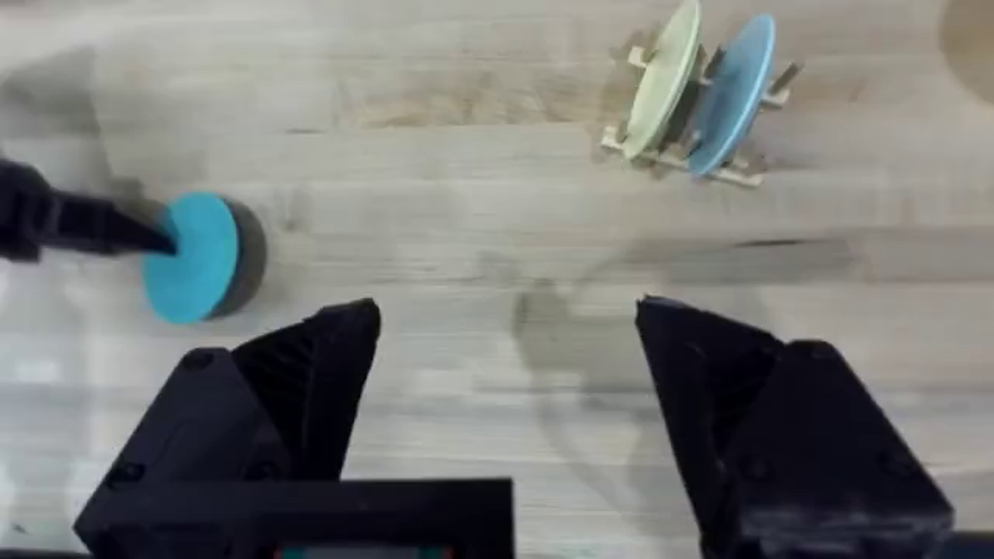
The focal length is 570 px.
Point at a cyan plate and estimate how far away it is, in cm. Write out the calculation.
Pixel: (191, 277)
Endpoints: (165, 319), (221, 199)
Span in pixels = √((221 - 165)² + (319 - 199)²) = 132 px
Actual span ≈ 11.7 cm
Distance = focal length · actual span / span in pixels = 570 · 11.7 / 132 = 50.5 cm
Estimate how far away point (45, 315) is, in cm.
53.1
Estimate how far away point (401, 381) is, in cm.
48.5
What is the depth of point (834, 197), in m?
0.446
